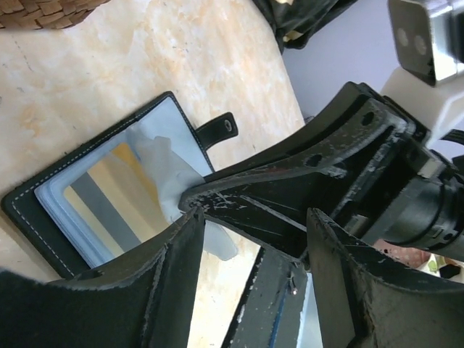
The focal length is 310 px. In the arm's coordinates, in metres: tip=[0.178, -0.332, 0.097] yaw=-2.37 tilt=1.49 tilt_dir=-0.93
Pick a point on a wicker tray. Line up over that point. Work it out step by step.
Wicker tray: pixel (26, 18)
Where the gripper would land: (126, 244)
Error right in the picture ≈ -0.099 m
Error up in the picture ≈ 0.075 m
Picture right, in the arm's axes = (cos(yaw), sin(yaw)) = (cos(-2.37), sin(-2.37)) = (-0.717, -0.697)
Picture up, in the arm's axes = (-sin(yaw), cos(yaw)) = (0.697, -0.717)
Move = error right · picture right + error up · picture up = -0.099 · (-0.717, -0.697) + 0.075 · (0.697, -0.717) = (0.123, 0.015) m
Goal = tip + move = (0.178, -0.332) + (0.123, 0.015) = (0.301, -0.317) m
Distance to move = √(0.123² + 0.015²) = 0.124 m
Lined up before the move (within 0.02 m)? 0.124 ≥ 0.02, so no
